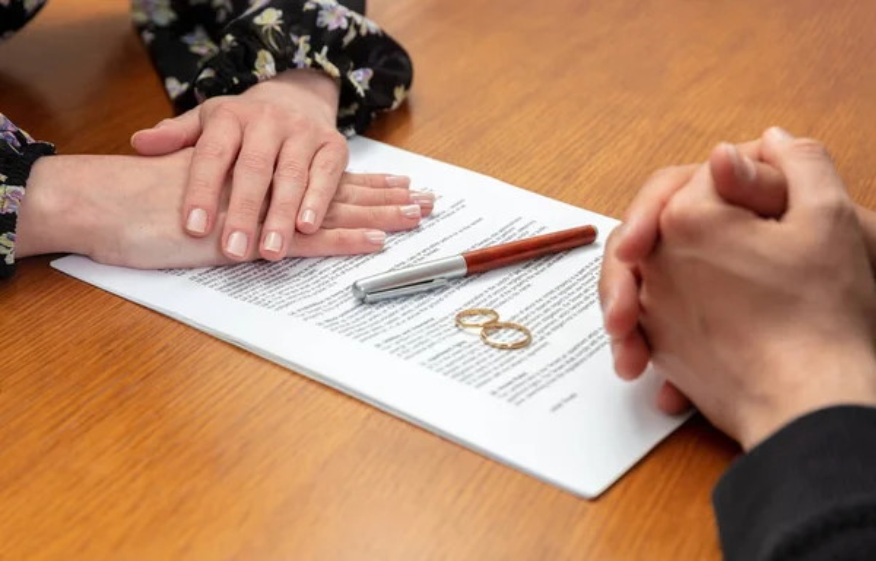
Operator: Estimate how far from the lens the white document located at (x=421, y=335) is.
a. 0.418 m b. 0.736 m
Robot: b
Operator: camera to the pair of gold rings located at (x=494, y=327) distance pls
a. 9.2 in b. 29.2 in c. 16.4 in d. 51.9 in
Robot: b
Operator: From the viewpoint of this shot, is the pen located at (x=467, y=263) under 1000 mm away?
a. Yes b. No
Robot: a
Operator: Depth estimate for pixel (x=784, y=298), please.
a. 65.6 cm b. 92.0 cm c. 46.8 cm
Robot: a
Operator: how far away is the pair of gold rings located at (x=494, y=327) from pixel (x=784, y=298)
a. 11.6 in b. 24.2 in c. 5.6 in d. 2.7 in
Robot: c
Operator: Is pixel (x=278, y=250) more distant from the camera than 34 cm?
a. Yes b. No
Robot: a
